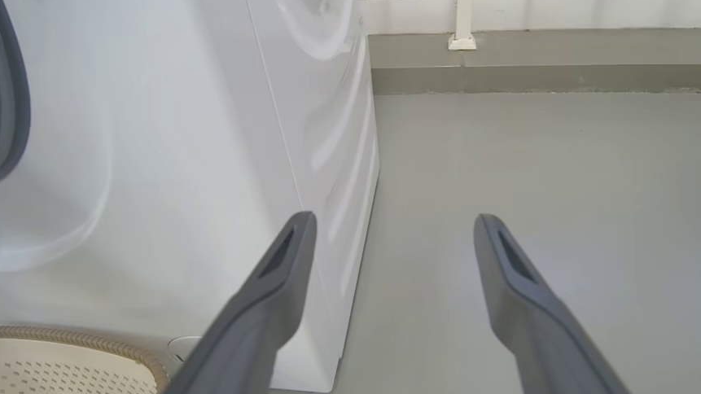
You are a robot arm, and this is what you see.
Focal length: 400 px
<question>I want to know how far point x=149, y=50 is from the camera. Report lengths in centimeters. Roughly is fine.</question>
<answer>20</answer>
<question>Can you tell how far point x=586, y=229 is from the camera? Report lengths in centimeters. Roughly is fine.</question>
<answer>58</answer>
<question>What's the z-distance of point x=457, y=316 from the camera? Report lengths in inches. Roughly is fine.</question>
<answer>20</answer>
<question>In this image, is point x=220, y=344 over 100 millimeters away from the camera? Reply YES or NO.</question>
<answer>NO</answer>
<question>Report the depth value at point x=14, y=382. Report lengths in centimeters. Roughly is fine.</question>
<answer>46</answer>
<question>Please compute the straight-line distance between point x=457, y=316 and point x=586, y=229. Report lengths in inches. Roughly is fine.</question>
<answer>10</answer>
